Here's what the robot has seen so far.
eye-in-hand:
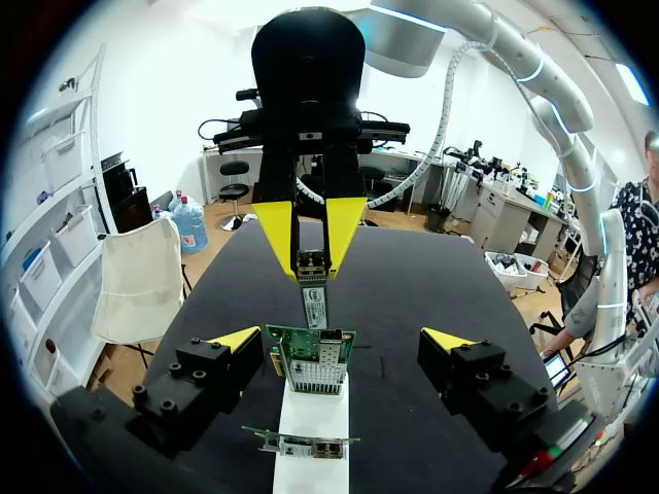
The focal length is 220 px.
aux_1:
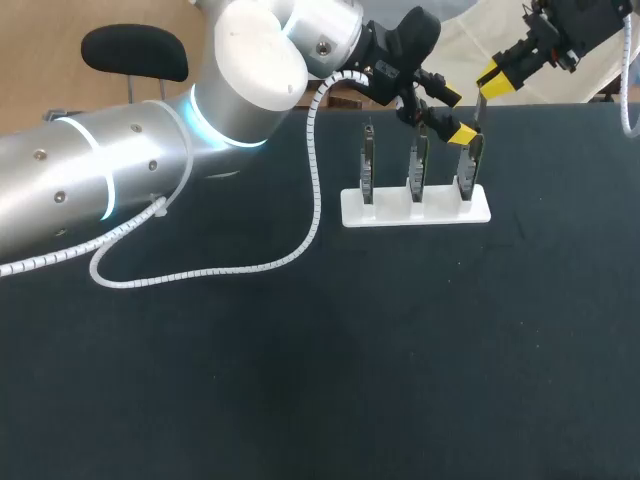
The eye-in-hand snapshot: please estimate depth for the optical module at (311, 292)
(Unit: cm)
13.2 cm.
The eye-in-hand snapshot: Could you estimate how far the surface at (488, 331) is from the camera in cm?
31.3 cm.
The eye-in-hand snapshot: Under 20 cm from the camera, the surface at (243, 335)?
Yep.
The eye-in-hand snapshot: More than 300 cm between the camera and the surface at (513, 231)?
Nope.
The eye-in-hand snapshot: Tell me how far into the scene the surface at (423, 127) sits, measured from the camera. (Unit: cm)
235.0 cm.
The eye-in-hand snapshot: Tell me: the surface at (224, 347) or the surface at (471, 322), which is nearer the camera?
The surface at (224, 347).
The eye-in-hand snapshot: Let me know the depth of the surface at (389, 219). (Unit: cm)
243.0 cm.
